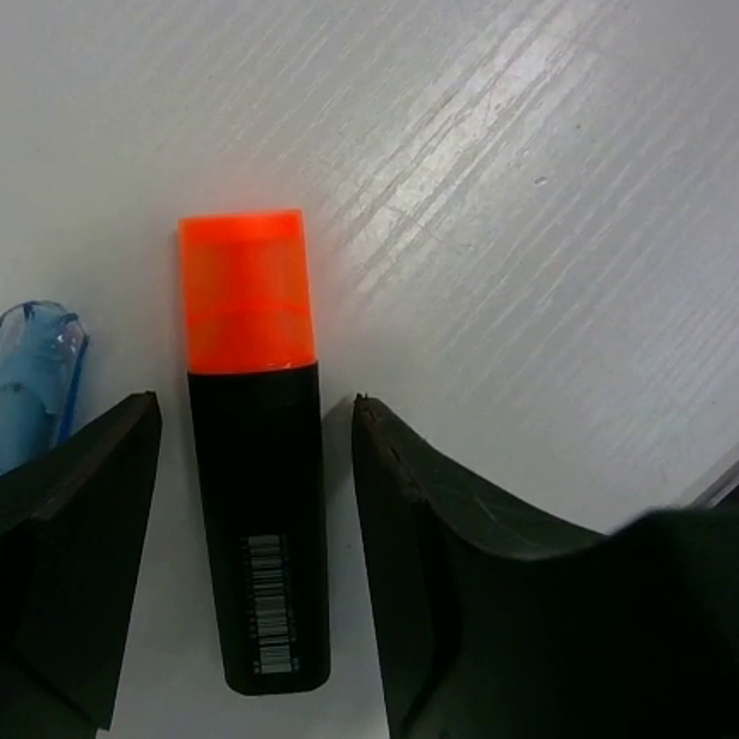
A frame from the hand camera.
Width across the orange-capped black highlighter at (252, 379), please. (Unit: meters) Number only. 0.025
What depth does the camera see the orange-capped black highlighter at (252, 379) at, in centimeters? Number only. 13.0
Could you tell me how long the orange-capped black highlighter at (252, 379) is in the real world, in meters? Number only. 0.102
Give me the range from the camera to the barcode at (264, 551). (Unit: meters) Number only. 0.138
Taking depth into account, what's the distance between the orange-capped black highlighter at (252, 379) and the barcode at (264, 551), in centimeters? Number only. 3.7
